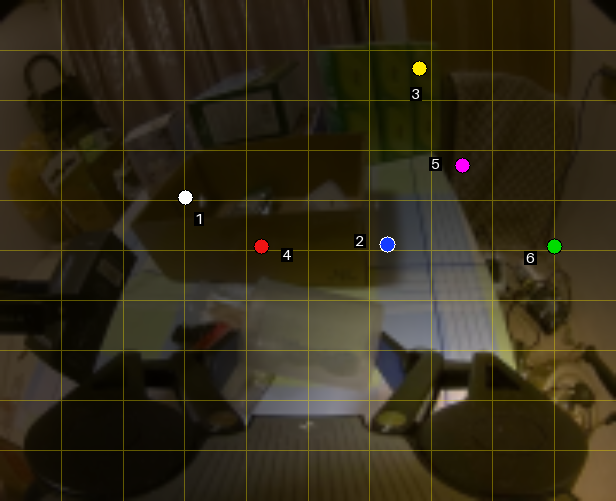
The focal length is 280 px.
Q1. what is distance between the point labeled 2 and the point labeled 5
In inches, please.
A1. 16.0 inches or so.

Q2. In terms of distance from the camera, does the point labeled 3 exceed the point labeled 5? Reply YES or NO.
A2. NO.

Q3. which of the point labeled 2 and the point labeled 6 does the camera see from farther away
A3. The point labeled 6 is deeper.

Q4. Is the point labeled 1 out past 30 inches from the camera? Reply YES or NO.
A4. NO.

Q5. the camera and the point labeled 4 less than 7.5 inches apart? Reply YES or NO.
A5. NO.

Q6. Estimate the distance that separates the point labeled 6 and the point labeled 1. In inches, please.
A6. roughly 41.4 inches

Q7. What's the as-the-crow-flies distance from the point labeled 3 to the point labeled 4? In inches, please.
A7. I get 18.7 inches.

